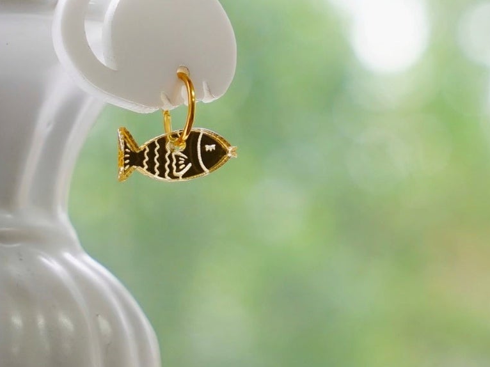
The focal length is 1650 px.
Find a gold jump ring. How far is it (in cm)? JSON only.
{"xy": [189, 114], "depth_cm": 26.5}
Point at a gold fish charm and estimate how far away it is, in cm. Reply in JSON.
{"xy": [173, 155], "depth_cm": 26.5}
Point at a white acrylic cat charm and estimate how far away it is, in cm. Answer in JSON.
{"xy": [148, 9], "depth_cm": 25.9}
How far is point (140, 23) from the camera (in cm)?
25.7
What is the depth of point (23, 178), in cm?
26.4
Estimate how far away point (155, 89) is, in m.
0.257
